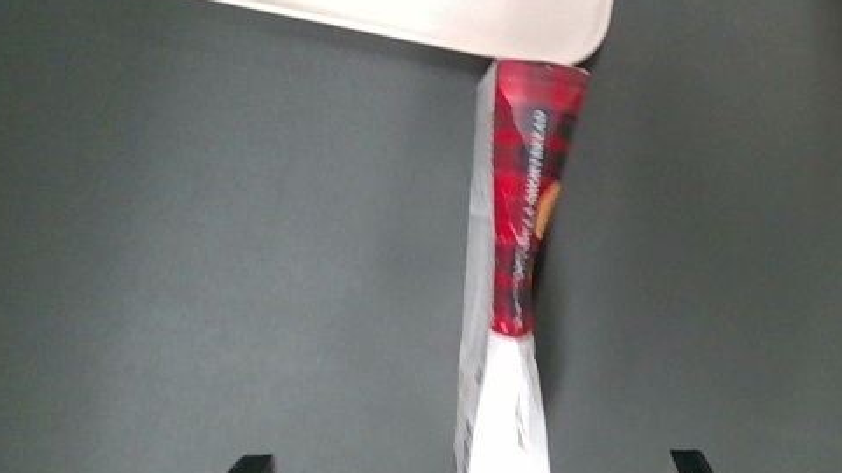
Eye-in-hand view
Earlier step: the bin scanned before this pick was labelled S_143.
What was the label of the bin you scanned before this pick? S_143
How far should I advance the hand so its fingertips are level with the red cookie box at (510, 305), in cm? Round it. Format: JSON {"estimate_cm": 13}
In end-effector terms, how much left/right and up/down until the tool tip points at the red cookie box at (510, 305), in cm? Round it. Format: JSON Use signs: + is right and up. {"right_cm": 1, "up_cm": 0}
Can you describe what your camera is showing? A package with a red plaid section and a white section lies on a dark grey surface, with part of a pale tray-like object at the top and dark gripper tips at the bottom edge.
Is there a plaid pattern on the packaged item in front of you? Yes, there is.
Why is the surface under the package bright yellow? It isn't yellow; it's dark grey.
